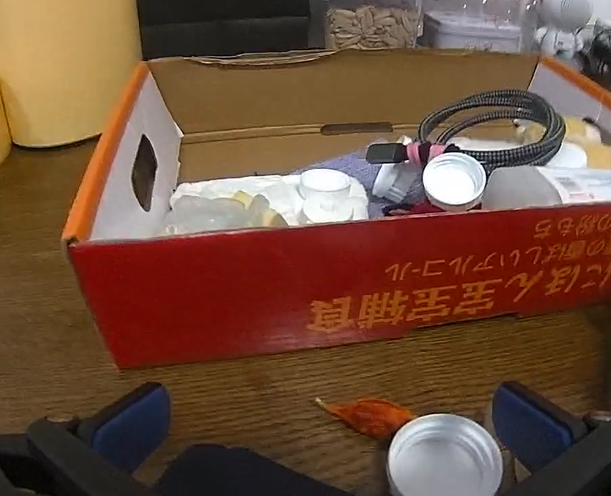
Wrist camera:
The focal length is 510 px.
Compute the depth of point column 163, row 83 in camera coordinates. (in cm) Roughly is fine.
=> Approximately 35 centimetres.
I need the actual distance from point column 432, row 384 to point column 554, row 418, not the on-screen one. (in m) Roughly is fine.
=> roughly 0.11 metres
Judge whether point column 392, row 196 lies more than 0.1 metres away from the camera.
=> Yep.
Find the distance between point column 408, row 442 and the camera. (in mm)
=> Close to 166 millimetres.
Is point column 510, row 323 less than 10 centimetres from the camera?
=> Nope.
